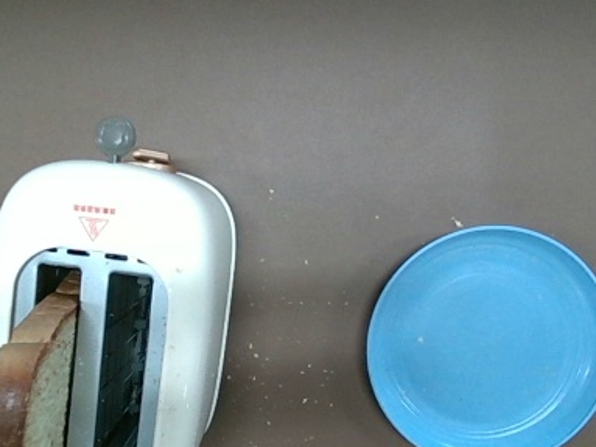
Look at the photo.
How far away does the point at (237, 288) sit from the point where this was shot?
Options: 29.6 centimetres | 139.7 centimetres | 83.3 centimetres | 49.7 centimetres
49.7 centimetres
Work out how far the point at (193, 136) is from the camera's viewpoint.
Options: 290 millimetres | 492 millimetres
492 millimetres
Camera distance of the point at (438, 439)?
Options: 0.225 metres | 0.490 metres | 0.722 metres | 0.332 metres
0.490 metres
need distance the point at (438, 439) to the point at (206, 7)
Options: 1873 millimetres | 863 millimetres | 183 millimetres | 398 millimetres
398 millimetres
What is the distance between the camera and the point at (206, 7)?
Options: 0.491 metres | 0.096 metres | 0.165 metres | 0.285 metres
0.491 metres
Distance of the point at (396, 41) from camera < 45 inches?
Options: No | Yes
Yes
